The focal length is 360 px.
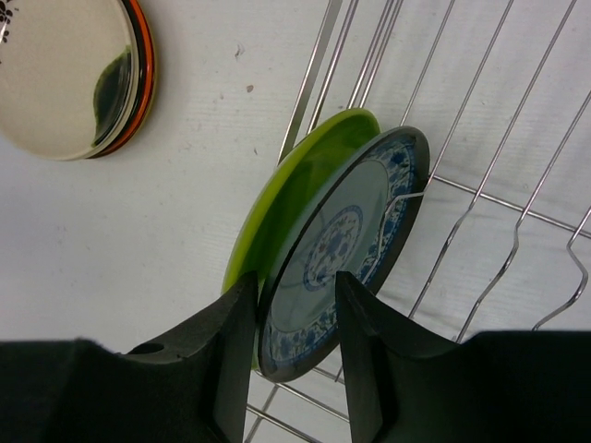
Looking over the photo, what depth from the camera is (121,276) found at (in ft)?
1.133

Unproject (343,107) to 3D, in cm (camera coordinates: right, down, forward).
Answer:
(3.1, -8.3, 25.8)

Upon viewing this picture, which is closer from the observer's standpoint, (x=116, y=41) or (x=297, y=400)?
(x=116, y=41)

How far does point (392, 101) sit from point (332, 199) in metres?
0.126

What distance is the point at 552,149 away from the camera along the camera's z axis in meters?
0.228

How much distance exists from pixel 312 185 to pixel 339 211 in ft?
0.097

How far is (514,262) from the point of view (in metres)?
0.249

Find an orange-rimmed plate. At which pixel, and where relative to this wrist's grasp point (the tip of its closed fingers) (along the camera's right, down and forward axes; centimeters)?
[143, 55], offset (-11.2, -14.6, 11.3)

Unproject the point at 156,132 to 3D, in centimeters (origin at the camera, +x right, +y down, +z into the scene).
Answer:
(-12.0, -7.7, 30.3)

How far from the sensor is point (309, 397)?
0.317m

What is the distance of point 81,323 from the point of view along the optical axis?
0.373m

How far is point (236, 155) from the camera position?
28.8 cm

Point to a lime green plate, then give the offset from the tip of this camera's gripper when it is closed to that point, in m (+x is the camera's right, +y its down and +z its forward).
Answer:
(295, 176), offset (0.000, -0.041, -0.012)

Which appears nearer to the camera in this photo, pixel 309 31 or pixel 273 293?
pixel 273 293

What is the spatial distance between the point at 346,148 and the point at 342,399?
238 millimetres

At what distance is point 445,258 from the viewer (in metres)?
0.261

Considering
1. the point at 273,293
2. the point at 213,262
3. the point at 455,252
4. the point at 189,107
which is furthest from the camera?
the point at 213,262

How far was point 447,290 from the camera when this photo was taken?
10.44 inches

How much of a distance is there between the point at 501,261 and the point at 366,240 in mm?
112
